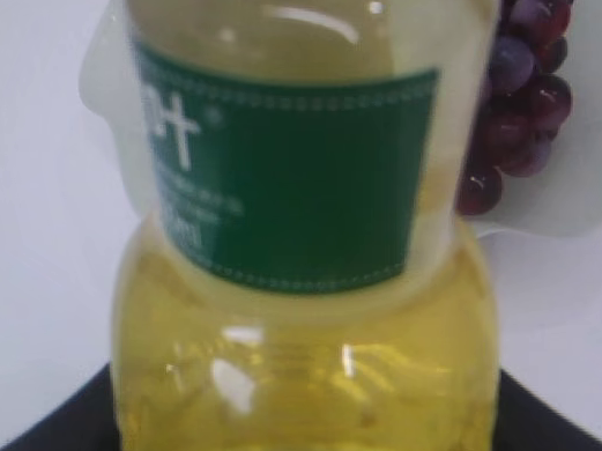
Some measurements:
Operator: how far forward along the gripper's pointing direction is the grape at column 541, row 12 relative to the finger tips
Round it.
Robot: 9 cm
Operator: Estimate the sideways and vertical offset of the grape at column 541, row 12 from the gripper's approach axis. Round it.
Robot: right 8 cm, up 7 cm
